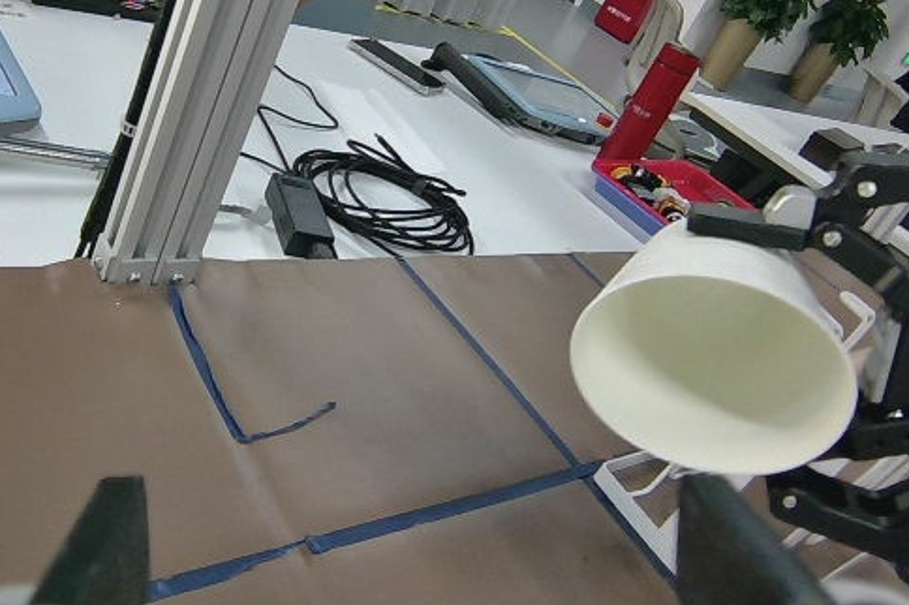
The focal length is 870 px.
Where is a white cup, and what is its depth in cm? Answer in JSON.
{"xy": [710, 356], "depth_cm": 36.2}
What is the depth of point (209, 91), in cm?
51.7
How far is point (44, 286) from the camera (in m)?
0.55
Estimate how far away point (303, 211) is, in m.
0.86
